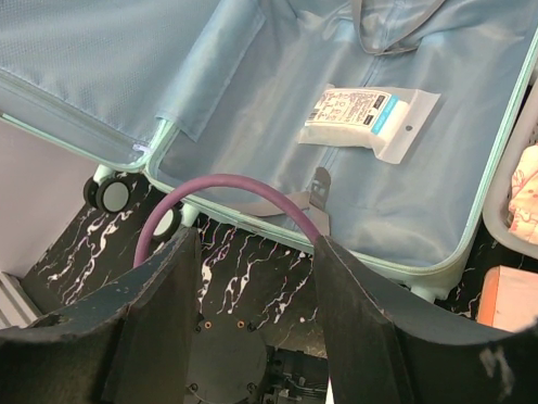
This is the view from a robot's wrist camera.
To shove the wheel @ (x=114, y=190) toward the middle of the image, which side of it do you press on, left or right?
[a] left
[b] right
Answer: [a]
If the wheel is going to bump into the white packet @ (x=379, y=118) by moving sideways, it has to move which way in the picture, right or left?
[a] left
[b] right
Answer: [b]
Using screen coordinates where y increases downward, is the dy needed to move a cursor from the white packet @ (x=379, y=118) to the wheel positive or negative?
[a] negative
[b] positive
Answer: [b]
